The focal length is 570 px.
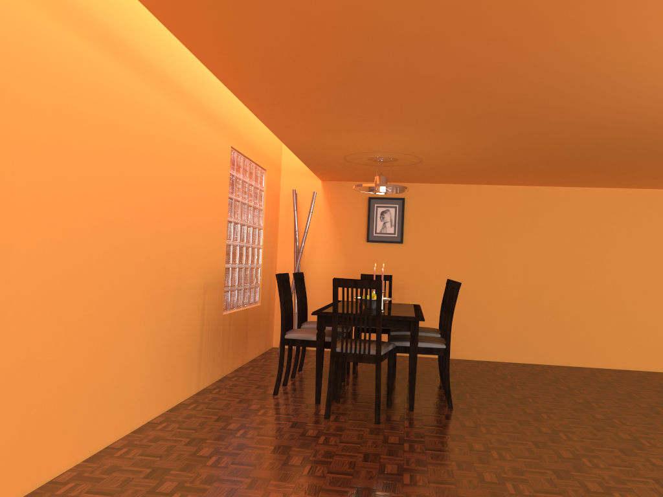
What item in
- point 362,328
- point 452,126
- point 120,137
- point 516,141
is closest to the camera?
point 120,137

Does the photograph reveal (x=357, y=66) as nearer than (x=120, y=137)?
Yes

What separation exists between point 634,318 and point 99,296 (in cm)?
486

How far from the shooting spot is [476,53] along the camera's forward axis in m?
2.21

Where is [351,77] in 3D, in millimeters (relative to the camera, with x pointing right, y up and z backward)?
(88, 763, -2559)

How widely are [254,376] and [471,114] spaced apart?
2.50 metres

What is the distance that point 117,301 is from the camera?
2.67 m

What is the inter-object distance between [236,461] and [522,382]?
2.84 meters

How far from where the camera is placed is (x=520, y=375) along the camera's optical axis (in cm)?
487

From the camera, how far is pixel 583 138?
351 cm

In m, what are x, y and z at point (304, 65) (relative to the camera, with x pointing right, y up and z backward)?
(-0.11, 0.78, -2.43)

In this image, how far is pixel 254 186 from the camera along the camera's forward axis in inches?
196

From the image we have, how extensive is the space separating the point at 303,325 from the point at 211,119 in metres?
1.65

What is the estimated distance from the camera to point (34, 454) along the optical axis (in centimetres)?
211

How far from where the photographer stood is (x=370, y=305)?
3231 millimetres

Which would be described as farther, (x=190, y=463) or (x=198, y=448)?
(x=198, y=448)

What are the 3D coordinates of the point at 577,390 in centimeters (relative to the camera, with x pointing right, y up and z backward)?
(186, -108, -435)

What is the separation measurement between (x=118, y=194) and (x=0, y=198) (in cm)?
77

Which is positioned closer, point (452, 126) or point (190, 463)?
point (190, 463)

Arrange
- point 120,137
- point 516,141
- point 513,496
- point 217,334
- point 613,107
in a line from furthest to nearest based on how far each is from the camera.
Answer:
point 217,334 → point 516,141 → point 613,107 → point 120,137 → point 513,496

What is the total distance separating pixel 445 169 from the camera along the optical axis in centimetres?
483

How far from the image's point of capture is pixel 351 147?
13.4 feet

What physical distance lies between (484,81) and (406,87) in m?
0.35
